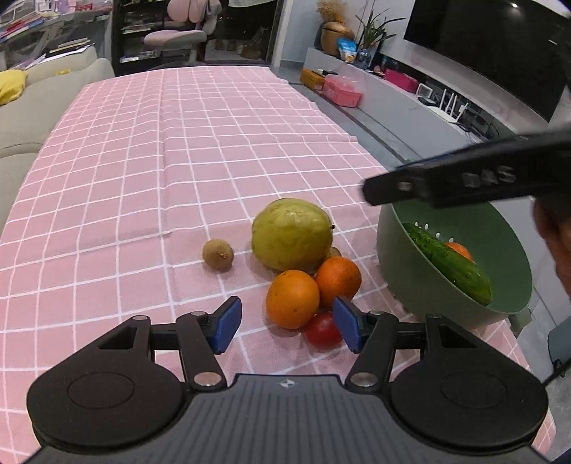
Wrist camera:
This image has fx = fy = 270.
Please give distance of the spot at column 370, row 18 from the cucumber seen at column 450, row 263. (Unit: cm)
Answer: 243.2 centimeters
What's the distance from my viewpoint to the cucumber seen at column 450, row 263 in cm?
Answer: 18.7 centimeters
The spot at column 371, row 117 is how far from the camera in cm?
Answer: 181.0 centimeters
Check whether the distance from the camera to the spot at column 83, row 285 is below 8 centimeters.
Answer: no
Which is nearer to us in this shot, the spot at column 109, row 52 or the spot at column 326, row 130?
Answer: the spot at column 326, row 130
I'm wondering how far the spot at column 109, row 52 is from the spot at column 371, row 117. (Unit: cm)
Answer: 239.3 centimeters
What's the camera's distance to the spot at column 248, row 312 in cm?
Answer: 21.3 centimeters
